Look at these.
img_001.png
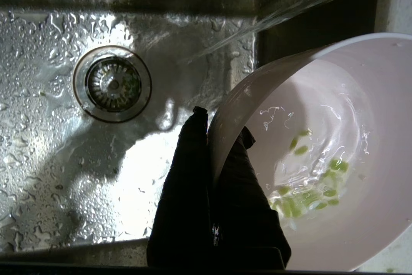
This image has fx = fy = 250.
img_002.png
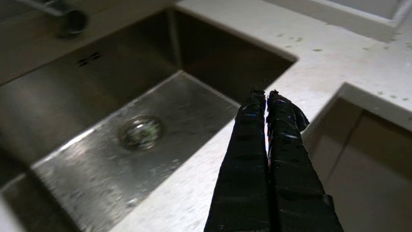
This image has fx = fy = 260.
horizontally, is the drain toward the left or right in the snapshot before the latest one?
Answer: Left
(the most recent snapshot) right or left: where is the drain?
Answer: Left
